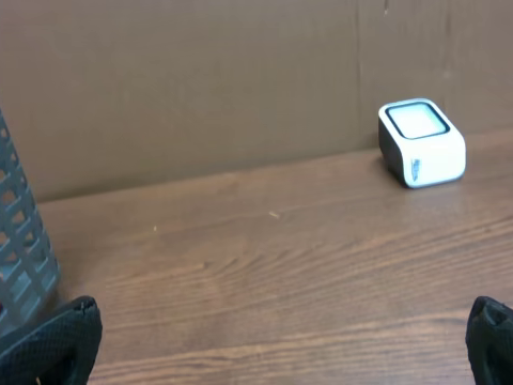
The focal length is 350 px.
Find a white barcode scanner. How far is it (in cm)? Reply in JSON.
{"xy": [420, 138], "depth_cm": 47.1}
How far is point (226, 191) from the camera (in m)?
0.566
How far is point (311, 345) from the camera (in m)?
0.290
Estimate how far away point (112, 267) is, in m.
0.428
